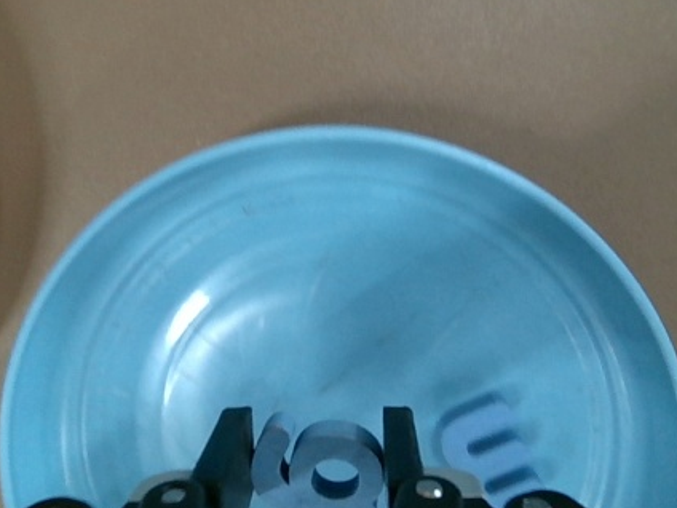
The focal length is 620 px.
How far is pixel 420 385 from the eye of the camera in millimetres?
196

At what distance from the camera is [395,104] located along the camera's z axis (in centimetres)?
18.3

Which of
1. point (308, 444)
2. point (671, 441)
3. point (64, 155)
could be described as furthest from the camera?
point (64, 155)

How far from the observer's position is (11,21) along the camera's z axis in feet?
0.620

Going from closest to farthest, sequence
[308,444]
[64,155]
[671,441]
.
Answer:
1. [308,444]
2. [671,441]
3. [64,155]

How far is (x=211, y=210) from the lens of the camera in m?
0.183

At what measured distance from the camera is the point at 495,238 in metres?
0.180

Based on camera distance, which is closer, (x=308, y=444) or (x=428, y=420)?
(x=308, y=444)

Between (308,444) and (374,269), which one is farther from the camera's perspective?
(374,269)

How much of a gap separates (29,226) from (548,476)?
183mm

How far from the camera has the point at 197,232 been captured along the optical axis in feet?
0.612

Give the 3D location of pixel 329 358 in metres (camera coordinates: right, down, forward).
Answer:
(-0.003, 0.033, 0.197)

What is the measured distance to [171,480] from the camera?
0.408 ft

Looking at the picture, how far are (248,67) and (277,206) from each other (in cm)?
4.3

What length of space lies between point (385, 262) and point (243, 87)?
69mm

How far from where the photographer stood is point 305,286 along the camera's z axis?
19.3cm

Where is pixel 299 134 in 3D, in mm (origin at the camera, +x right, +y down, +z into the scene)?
(-10, -31, 160)

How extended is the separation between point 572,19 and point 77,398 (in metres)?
0.190

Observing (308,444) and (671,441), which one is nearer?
(308,444)

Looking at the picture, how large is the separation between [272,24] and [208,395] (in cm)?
11.8

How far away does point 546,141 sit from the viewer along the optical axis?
0.596ft

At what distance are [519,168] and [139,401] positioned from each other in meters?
0.141

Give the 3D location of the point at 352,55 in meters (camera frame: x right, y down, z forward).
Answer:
(0.004, -0.060, 0.182)
